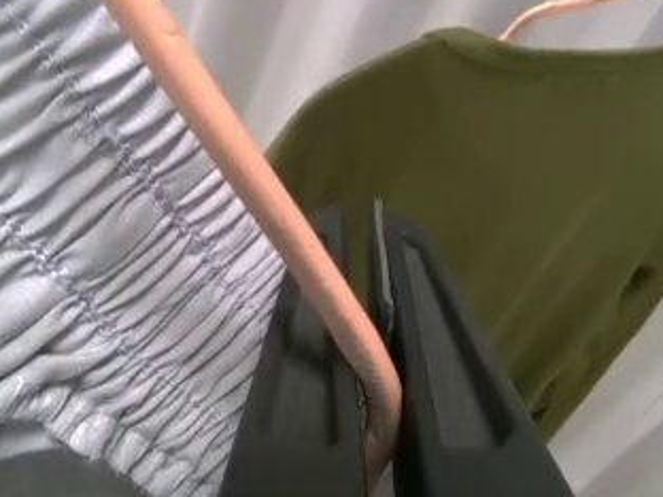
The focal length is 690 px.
* **depth of the point at x=657, y=427 (cm):** 114.4
* **the point at x=285, y=90 z distance from camera (cm):** 126.3
* **true distance the point at x=347, y=45 to the point at x=638, y=396 (cm):** 75.2
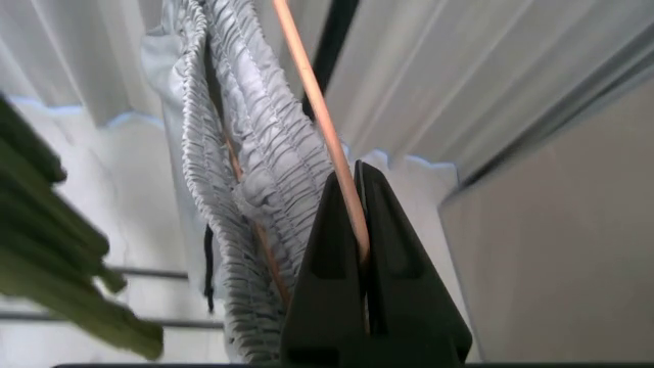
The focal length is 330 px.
* **depth of the point at x=52, y=97 (cm):** 114.5
* **the point at x=486, y=100 z distance from camera (cm):** 122.2
* **true distance the point at x=579, y=102 to the point at x=509, y=290 (cm):** 69.1
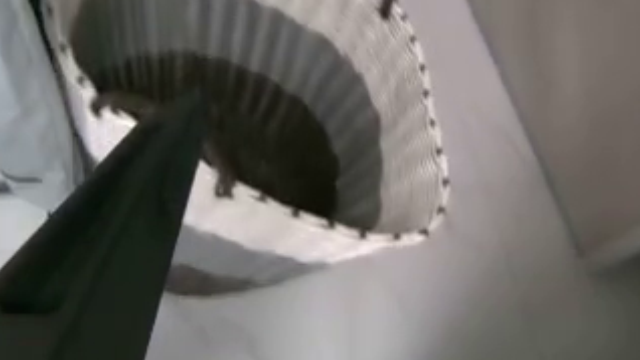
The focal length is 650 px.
* **depth of the point at x=230, y=127 (cm):** 102.6
* **the point at x=494, y=165 z distance from camera (cm):** 128.3
* **true distance the point at x=560, y=37 to the point at x=262, y=358 (cm):** 80.7
